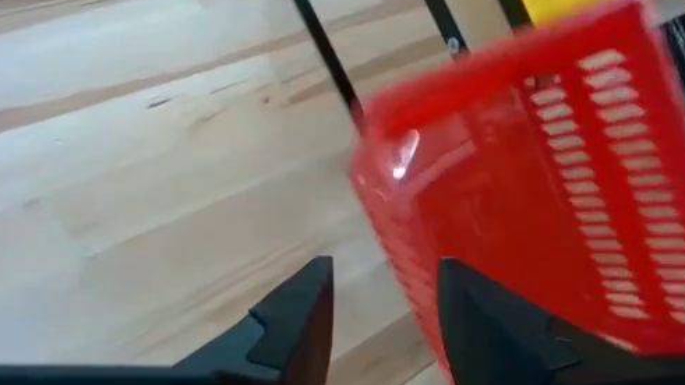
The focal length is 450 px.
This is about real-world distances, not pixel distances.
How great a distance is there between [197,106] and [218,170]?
0.156ft

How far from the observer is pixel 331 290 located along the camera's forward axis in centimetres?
9.5

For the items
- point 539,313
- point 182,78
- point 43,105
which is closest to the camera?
point 539,313

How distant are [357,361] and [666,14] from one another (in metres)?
0.314

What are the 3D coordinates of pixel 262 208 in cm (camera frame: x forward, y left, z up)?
(32.0, 5.6, -1.1)

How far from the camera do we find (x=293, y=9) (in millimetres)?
358

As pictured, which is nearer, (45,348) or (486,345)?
(486,345)

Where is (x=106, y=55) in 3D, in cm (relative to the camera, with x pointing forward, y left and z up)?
(30.3, 15.6, 9.1)

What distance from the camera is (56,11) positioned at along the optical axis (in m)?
0.296

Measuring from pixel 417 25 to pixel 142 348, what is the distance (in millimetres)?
331

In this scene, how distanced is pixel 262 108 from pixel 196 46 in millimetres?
63

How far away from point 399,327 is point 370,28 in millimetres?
244

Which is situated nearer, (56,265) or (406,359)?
(56,265)

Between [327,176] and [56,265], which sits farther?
[327,176]

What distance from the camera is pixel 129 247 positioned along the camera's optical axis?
0.939 ft

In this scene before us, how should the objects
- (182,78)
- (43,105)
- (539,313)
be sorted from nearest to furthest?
(539,313) → (43,105) → (182,78)

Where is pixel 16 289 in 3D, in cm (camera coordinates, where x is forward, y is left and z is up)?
(26.2, 18.9, -5.6)

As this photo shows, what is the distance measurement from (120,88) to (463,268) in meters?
0.281

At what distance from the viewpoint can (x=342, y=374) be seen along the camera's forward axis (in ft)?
1.044

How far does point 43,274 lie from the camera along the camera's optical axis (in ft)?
0.879

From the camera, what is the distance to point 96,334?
0.272 meters

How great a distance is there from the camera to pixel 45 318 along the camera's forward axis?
264 mm

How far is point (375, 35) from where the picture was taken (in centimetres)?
38.1
